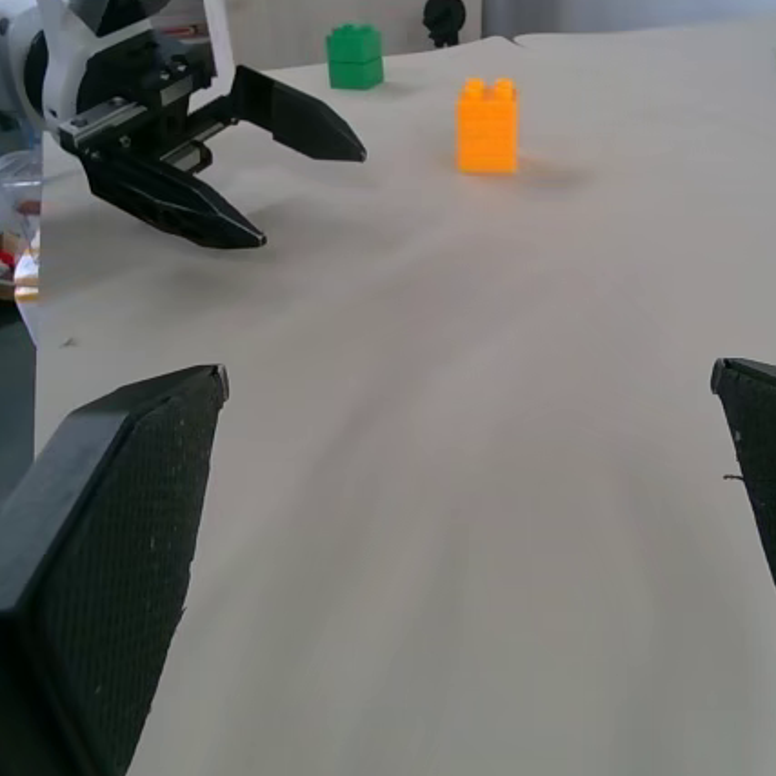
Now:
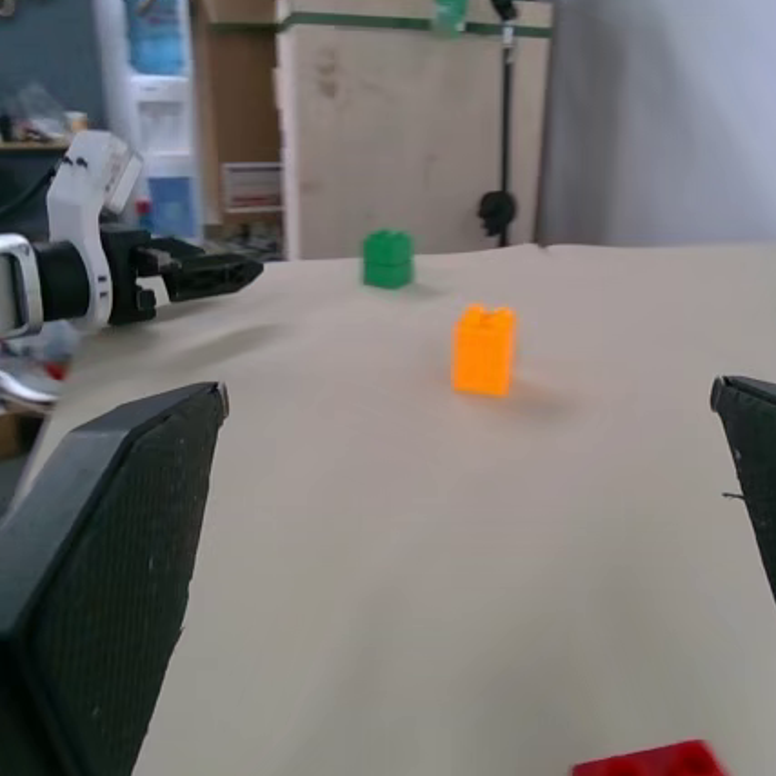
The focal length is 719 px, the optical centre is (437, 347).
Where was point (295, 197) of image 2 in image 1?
[221, 17]
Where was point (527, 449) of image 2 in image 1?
[552, 215]
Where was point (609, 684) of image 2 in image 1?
[691, 394]
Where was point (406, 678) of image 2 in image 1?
[496, 412]
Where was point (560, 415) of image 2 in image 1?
[575, 183]
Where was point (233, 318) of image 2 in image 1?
hidden
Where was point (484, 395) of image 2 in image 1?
[493, 173]
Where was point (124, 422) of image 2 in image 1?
on the gripper
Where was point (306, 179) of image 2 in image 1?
out of view
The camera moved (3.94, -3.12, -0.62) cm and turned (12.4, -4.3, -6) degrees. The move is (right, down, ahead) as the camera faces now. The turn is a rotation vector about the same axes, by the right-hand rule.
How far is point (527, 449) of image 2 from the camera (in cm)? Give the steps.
In image 1: (552, 215)
Lens distortion: small
With the camera's turn undone = (552, 215) rotated by (-12.4, 4.3, 6) degrees = (611, 387)
Shift in x = 611 − 527 = 84 px
Pixels from centre = 611 − 437 = 174 px
Depth = (focal length × move right − pixels from centre × move ahead) / shift = (719 × 3.94 − 174 × (-0.62)) / 84 = (2832.86 − (-107.88)) / 84 = 2940.74 / 84 = 35.0 cm
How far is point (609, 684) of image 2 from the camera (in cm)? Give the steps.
In image 1: (691, 394)
Lens distortion: small
With the camera's turn undone = (691, 394) rotated by (-12.4, 4.3, 6) degrees = (751, 591)
Shift in x = 751 − 609 = 142 px
Pixels from centre = 751 − 437 = 314 px
Depth = (focal length × move right − pixels from centre × move ahead) / shift = (719 × 3.94 − 314 × (-0.62)) / 142 = (2832.86 − (-194.68)) / 142 = 3027.54 / 142 = 21.3 cm
